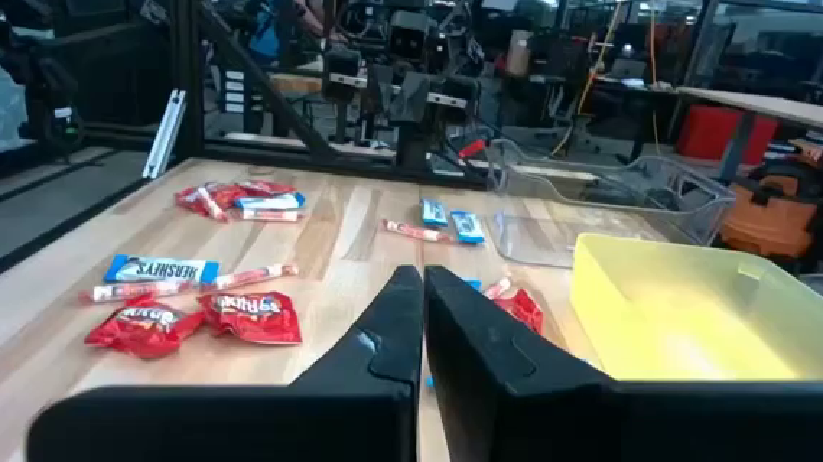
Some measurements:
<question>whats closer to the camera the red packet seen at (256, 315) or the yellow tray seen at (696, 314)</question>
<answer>That would be the red packet.</answer>
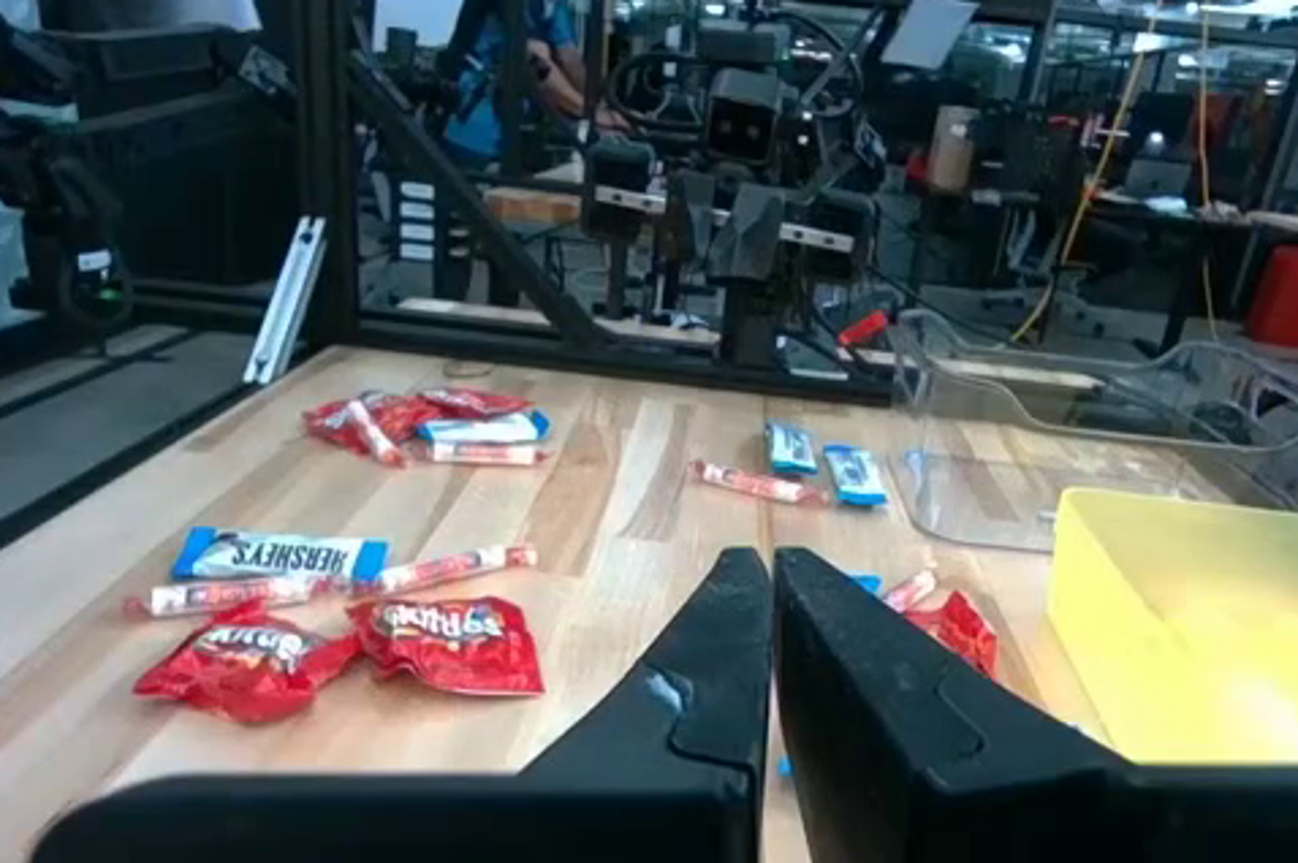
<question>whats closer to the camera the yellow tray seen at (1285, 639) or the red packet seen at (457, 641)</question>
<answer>That would be the red packet.</answer>
